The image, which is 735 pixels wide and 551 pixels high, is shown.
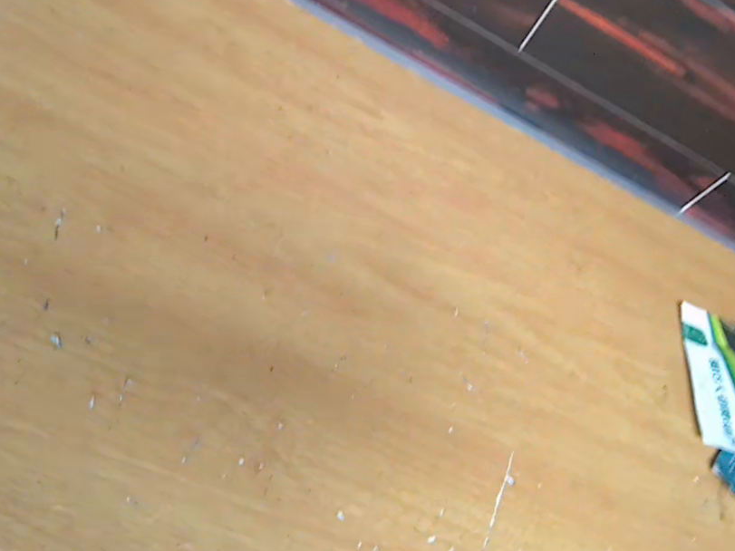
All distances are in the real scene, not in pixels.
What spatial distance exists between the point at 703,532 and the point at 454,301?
211 millimetres

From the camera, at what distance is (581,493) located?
1.212 ft

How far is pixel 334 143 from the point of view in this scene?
43.3 centimetres

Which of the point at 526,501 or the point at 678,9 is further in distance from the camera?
the point at 678,9

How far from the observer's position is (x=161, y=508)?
0.932ft

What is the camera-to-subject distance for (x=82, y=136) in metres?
0.36

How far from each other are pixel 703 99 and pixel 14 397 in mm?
517

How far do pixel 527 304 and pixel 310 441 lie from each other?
0.621 feet

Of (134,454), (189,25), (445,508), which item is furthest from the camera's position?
(189,25)

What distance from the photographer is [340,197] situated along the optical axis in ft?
1.35

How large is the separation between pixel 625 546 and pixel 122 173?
0.36 metres

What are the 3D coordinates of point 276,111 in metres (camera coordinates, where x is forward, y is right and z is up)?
(0.428, -0.062, 0.108)

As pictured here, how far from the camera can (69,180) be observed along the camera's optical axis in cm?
34.5

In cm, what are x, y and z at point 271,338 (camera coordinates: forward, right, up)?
(34.3, -5.2, -3.2)

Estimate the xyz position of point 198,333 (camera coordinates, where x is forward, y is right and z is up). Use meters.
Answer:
(0.330, -0.088, -0.029)

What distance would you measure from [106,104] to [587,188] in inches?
14.95

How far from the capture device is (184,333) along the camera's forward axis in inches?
12.86

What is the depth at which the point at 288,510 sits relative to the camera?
30.3 centimetres

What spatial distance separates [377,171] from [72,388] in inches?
9.27

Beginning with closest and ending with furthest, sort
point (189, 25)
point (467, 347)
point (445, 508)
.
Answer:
point (445, 508), point (467, 347), point (189, 25)

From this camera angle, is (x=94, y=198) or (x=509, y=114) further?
(x=509, y=114)

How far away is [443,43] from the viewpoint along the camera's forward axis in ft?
1.69

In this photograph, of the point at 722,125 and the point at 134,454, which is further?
the point at 722,125
